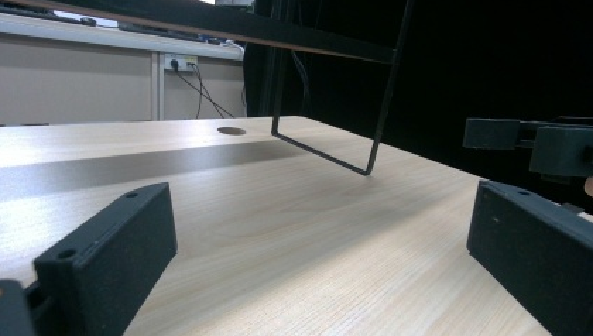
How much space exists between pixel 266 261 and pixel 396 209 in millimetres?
175

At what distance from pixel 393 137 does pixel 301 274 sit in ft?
3.768

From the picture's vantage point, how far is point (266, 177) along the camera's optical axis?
35.2 cm

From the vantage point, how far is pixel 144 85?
1583 mm

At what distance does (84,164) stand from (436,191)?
41.0 centimetres

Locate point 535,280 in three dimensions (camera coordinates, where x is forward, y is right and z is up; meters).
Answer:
(0.077, 0.061, -0.029)

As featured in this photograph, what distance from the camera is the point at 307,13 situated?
1466mm

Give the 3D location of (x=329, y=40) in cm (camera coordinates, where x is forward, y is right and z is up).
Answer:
(30.0, 3.3, 12.5)

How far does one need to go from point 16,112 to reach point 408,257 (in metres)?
1.646

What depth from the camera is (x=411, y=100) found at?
1.192 m

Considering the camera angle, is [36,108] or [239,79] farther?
[239,79]

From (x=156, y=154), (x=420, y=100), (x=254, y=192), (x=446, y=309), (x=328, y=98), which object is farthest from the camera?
(x=328, y=98)

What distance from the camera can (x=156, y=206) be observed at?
3.16 inches

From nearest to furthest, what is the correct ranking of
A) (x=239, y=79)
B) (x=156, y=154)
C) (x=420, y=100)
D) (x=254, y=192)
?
1. (x=254, y=192)
2. (x=156, y=154)
3. (x=420, y=100)
4. (x=239, y=79)

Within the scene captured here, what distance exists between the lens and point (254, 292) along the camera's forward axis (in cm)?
18.0

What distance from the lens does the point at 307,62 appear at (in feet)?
5.052

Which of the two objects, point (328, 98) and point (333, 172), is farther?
point (328, 98)

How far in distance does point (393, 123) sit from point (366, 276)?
3.704ft

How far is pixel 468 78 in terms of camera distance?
1043mm

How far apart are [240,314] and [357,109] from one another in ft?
4.232

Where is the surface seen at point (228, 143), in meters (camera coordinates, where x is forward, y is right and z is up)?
(0.451, -0.101, 0.036)

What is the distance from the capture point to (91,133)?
0.392 m

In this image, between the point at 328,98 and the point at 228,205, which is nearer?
the point at 228,205
